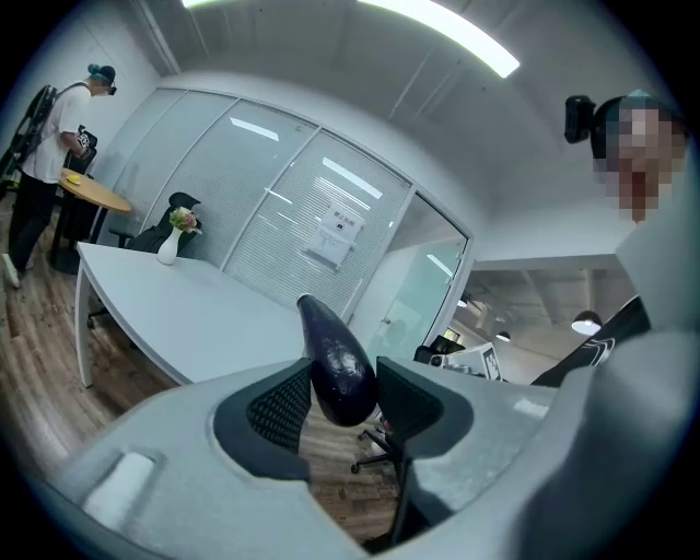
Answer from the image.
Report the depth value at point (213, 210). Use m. 1.18 meters
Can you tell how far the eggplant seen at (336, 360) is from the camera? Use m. 0.11 meters
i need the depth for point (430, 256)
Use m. 1.90 meters
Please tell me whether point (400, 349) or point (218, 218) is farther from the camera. point (400, 349)
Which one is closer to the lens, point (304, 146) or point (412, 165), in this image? point (304, 146)
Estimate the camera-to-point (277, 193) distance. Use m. 1.30 meters
